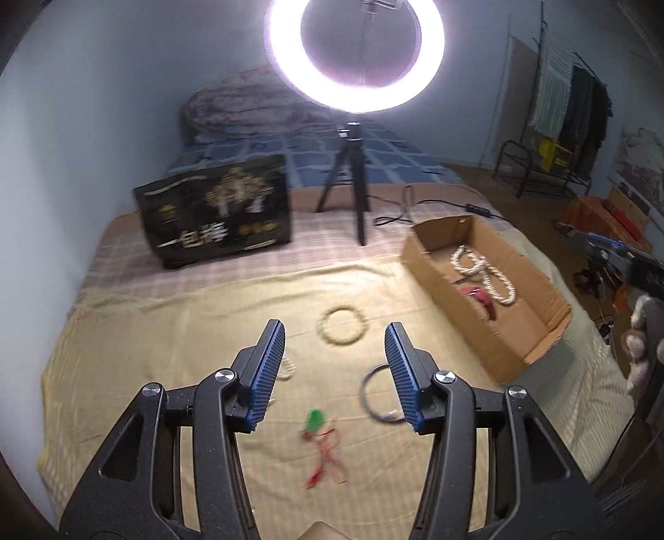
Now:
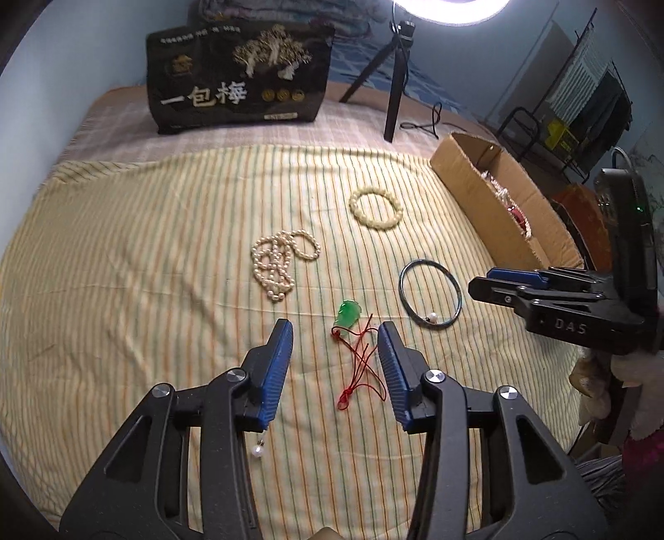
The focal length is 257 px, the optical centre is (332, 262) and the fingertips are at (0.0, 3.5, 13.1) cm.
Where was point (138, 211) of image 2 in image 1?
[155, 343]
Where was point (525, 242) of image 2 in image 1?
[487, 326]
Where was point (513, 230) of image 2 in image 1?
[475, 317]
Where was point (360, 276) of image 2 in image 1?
[326, 388]
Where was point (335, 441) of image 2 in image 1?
[309, 509]
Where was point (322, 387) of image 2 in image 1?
[296, 472]
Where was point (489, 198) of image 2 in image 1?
[449, 290]
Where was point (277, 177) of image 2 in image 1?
[258, 310]
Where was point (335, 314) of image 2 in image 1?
[305, 419]
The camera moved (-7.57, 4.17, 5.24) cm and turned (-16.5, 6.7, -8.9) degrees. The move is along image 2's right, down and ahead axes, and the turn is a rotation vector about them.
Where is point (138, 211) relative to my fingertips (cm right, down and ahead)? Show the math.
Match in image 1: (155, 343)
Lens distortion: too large to triangulate
Estimated depth ~ 19.1 cm
Right of the camera ~ -18.6 cm
Down from the camera ~ -4.9 cm
From the fingertips = (right, down, depth) - fingertips = (-18.6, -4.9, 19.1) - (0.0, 3.5, 13.1) = (-18.6, -8.4, 6.0) cm
Between the fingers? no
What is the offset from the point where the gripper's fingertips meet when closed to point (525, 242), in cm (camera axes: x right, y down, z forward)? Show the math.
Match in image 1: (487, 326)
Lens distortion: too large to triangulate
Estimated depth ~ 22.1 cm
Right of the camera ~ 21.1 cm
Down from the camera ~ -2.1 cm
From the fingertips = (right, down, depth) - fingertips = (21.1, -2.1, 22.1) - (0.0, 3.5, 13.1) = (21.1, -5.6, 9.0) cm
Between the fingers? no
